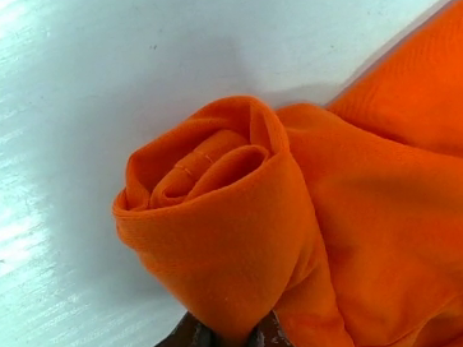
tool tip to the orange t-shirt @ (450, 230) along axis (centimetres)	2.6
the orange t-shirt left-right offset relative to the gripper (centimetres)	right: 6.8
